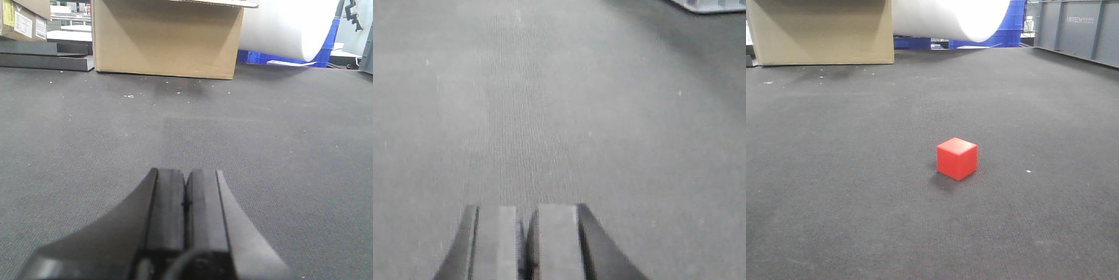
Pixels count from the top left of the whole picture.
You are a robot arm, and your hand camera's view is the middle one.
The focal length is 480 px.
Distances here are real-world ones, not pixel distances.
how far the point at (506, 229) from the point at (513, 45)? approximately 0.561 meters
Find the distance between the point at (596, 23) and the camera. approximately 0.725 meters
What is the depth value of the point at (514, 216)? approximately 0.099 meters
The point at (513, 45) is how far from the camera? approximately 0.636 meters
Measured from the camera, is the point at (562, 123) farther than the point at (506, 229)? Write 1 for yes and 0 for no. 1
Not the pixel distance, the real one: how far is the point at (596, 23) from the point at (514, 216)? approximately 0.659 meters
